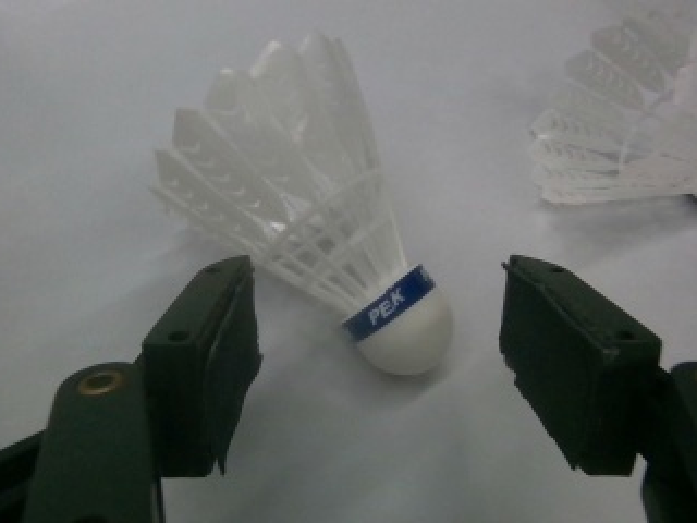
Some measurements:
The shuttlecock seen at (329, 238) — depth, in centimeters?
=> Roughly 9.7 cm.
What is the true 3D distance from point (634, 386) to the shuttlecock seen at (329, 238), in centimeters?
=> Roughly 5.8 cm in a straight line.
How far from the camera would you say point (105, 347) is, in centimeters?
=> Roughly 12.4 cm from the viewpoint.
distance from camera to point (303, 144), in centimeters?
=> Estimated at 9.2 cm.
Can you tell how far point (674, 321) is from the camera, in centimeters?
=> Point (674, 321) sits about 15.1 cm away.
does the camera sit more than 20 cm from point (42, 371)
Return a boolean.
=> False
